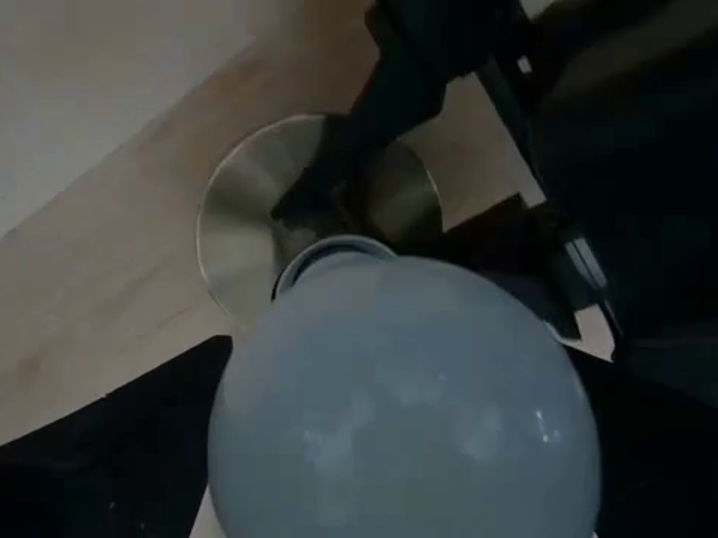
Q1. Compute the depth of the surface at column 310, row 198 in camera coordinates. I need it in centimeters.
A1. 16.0

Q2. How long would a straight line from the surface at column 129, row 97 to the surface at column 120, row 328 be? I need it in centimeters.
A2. 9.1

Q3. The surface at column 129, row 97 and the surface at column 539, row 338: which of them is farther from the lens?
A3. surface at column 129, row 97

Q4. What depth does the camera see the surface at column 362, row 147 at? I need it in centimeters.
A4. 14.2

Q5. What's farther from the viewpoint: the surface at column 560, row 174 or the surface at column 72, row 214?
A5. surface at column 72, row 214

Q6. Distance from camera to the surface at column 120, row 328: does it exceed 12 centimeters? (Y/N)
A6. Y

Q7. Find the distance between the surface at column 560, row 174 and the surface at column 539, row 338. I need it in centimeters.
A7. 2.6

